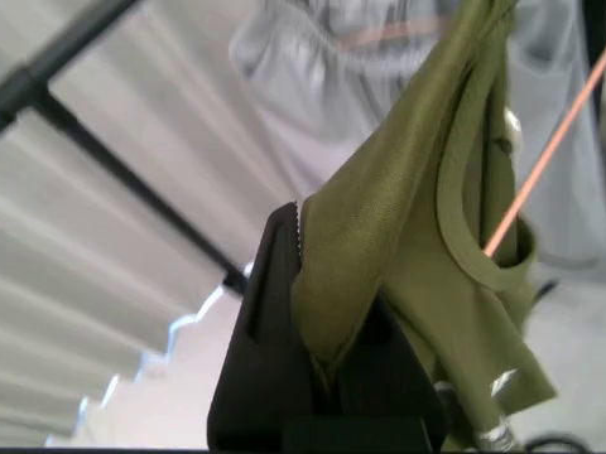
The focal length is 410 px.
hey which is further back, point (x=136, y=254) or point (x=100, y=192)
Return JSON.
=> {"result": "point (x=136, y=254)"}
Depth-wise, which is further back, point (x=186, y=266) or point (x=365, y=97)? Return JSON.
=> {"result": "point (x=186, y=266)"}
100 cm: is point (x=342, y=76) farther than that from the camera? Return JSON.
=> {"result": false}
What's the distance from my viewpoint to point (x=556, y=100) (centimeters)? Round it. Return JSON.
=> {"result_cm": 50}
does the camera sit more than 92 cm from point (x=201, y=184)
Return JSON.
=> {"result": true}
Please give distance of point (x=556, y=100) from point (x=100, y=192). I need it in centimeters. Round it. Return JSON.
=> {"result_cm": 109}
